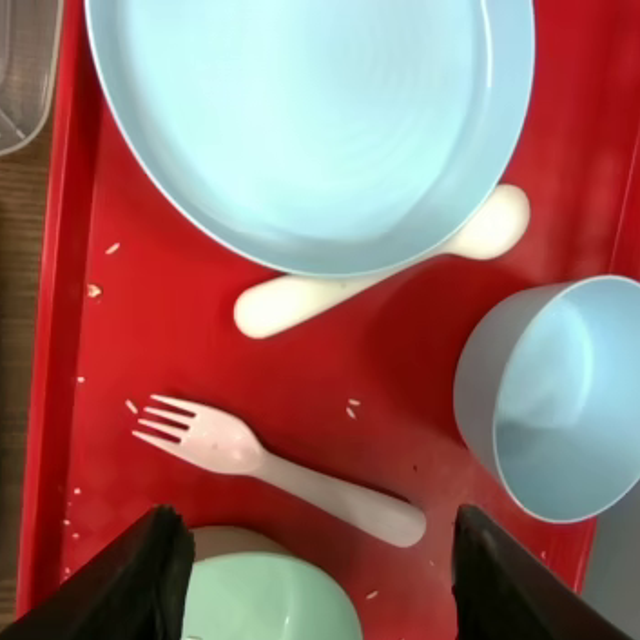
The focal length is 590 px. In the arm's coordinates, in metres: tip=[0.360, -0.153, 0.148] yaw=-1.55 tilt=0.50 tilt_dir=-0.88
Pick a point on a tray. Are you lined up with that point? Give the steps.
Tray: pixel (69, 455)
Where the gripper would land: (168, 356)
Offset right in the picture ≈ -0.039 m
Offset up in the picture ≈ -0.037 m
Picture right, in the arm's axes = (cos(yaw), sin(yaw)) = (cos(-1.55), sin(-1.55)) = (0.021, -1.000)
Picture up, in the arm's axes = (-sin(yaw), cos(yaw)) = (1.000, 0.021)
Move = offset right × picture right + offset up × picture up = -0.039 × (0.021, -1.000) + (-0.037) × (1.000, 0.021) = (-0.038, 0.038) m
Target = tip + move = (0.360, -0.153) + (-0.038, 0.038) = (0.322, -0.115) m
Distance to move = √((-0.038)² + 0.038²) = 0.054 m
Lined up (within 0.02 m)? 0.054 ≥ 0.02, so no
